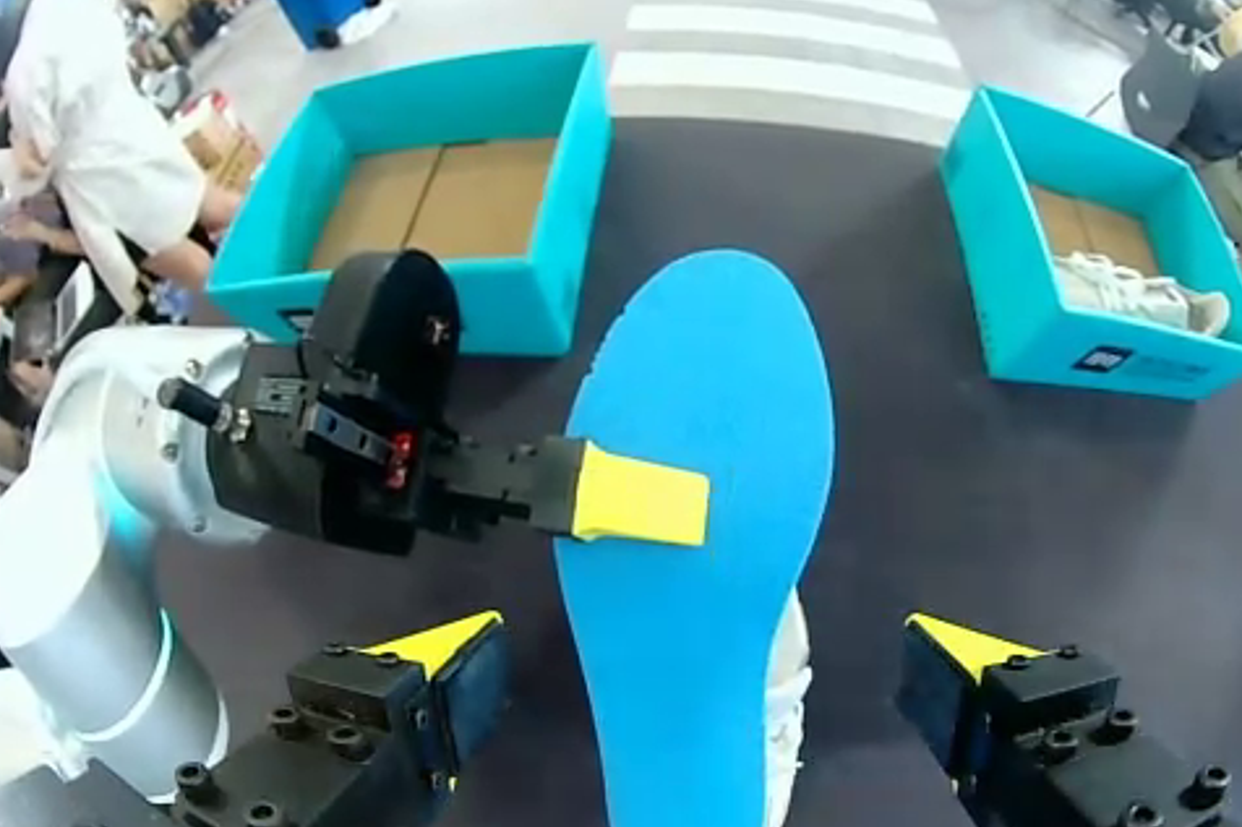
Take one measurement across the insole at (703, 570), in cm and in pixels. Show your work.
Real size ≈ 7.5 cm
Opposite edges: (556, 542), (792, 587)
Size in pixels = √((792 − 556)² + (587 − 542)²) = 240 px
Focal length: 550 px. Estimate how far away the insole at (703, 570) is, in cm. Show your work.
Depth = focal length × real size ÷ size in pixels = 550 × 7.5 ÷ 240 = 17.2 cm
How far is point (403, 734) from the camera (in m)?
0.060
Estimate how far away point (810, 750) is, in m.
0.388
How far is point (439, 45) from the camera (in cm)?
183.6
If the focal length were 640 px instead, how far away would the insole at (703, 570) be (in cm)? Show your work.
Depth = focal length × real size ÷ size in pixels = 640 × 7.5 ÷ 240 = 20.0 cm
